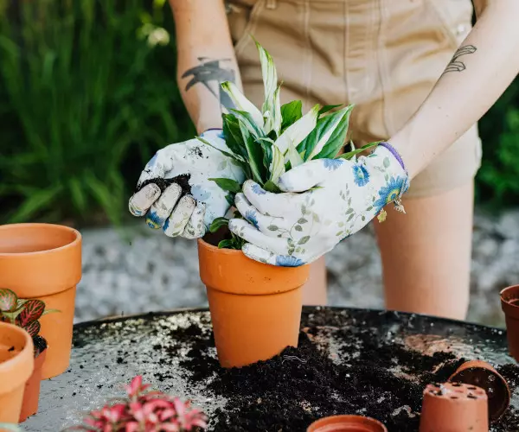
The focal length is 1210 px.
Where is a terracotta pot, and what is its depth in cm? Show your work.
Location: (250, 304)
Endpoints: (201, 239), (275, 354)
Size in the image = sqrt((275 - 201)^2 + (354 - 239)^2) = 137 px
Actual size ≈ 14.6 cm
Distance = focal length * actual size / size in the image = 1210 * 14.6 / 137 = 128.9 cm
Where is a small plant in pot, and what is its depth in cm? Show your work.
Location: (263, 159)
Endpoints: (240, 364), (265, 50)
Size in the image = sqrt((265 - 240)^2 + (364 - 50)^2) = 315 px
Actual size ≈ 33.4 cm
Distance = focal length * actual size / size in the image = 1210 * 33.4 / 315 = 128.3 cm
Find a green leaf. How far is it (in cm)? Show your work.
Location: (253, 155)
Endpoints: (240, 121), (262, 184)
Size in the image = sqrt((262 - 240)^2 + (184 - 121)^2) = 67 px
Actual size ≈ 7.0 cm
Distance = focal length * actual size / size in the image = 1210 * 7.0 / 67 = 126.4 cm
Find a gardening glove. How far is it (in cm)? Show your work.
Location: (317, 206)
Endpoints: (241, 237), (404, 168)
Size in the image = sqrt((404 - 241)^2 + (237 - 168)^2) = 177 px
Actual size ≈ 18.3 cm
Distance = focal length * actual size / size in the image = 1210 * 18.3 / 177 = 125.1 cm
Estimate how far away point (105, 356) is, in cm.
133.9
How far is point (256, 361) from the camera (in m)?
1.302
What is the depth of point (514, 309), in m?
1.298
